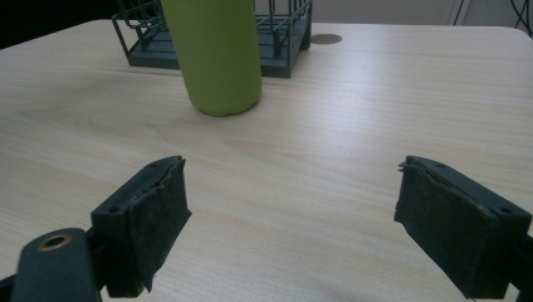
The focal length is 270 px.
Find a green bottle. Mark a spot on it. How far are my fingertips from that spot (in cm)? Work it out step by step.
Where the fingertips would meet: pixel (287, 167), depth ≈ 11.2 cm
Green bottle: pixel (211, 24), depth ≈ 19.7 cm
Ahead = object depth − fingertip depth = 19.7 − 11.2 = 8.5 cm
Right of the fingertips ≈ -4.8 cm
Down from the fingertips ≈ -9.8 cm
Total distance = √(ahead² + right² + down²) = √(8.5² + (-4.8)² + (-9.8)²) = 13.8 cm
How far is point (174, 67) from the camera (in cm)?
34.7
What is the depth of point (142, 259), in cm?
6.7
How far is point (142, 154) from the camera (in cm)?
21.3
